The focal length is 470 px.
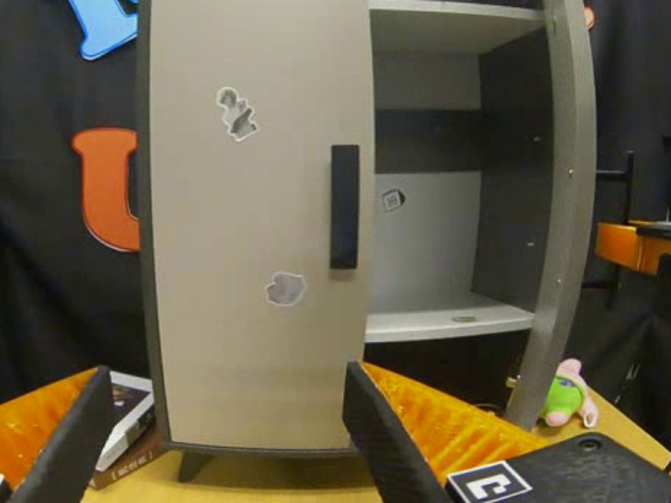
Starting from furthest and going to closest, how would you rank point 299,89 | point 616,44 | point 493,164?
1. point 616,44
2. point 493,164
3. point 299,89

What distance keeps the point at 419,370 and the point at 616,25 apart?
1.060 meters

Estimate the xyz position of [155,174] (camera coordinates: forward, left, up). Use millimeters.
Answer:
(469, 194, 92)

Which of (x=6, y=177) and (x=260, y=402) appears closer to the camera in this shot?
(x=260, y=402)

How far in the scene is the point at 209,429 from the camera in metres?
0.587

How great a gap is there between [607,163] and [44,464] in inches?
49.16

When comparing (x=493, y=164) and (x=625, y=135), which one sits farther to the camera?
(x=625, y=135)

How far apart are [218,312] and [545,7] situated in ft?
1.880

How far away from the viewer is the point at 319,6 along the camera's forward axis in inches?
17.07

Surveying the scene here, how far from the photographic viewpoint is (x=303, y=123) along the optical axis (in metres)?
0.469

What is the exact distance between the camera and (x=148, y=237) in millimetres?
492

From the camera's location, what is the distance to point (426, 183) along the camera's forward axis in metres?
0.795

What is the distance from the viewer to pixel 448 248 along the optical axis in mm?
835

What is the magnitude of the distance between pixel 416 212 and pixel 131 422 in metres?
0.620

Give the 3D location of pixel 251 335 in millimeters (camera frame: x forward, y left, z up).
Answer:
(540, 96, -116)

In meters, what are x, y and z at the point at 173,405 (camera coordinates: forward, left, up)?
(0.572, 0.205, -0.244)

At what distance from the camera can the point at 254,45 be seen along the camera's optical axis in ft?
1.438

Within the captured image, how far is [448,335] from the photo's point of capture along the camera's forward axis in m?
0.594

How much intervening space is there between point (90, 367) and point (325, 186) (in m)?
0.887

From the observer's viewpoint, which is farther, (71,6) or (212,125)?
(71,6)

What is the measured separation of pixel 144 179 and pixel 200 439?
0.419 meters

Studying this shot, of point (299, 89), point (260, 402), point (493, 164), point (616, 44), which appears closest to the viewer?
point (299, 89)

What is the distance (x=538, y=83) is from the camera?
21.05 inches
